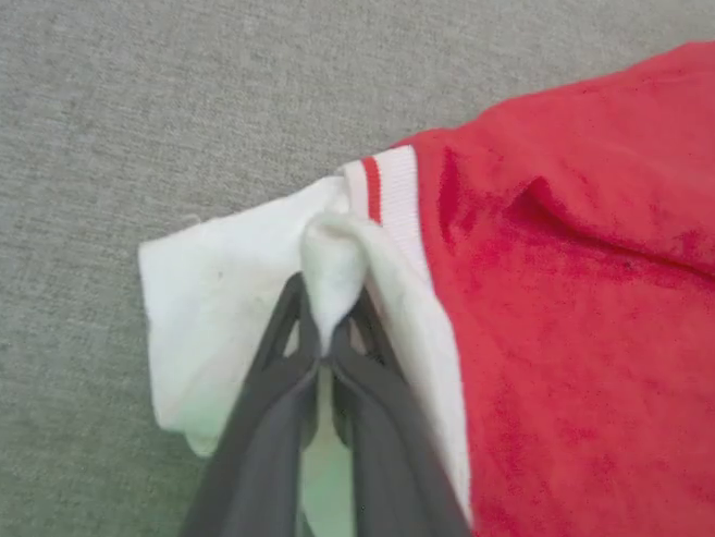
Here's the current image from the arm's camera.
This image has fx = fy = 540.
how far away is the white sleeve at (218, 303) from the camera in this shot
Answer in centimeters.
Estimated at 11.7 centimeters.
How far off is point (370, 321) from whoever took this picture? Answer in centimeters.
Maybe 9.7 centimeters.
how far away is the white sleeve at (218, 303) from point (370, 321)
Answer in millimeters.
It comes to 39 millimeters.
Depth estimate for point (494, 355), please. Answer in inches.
I'd say 5.5 inches.
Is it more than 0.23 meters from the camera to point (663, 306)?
No
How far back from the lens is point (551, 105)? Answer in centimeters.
About 17.6 centimeters from the camera.
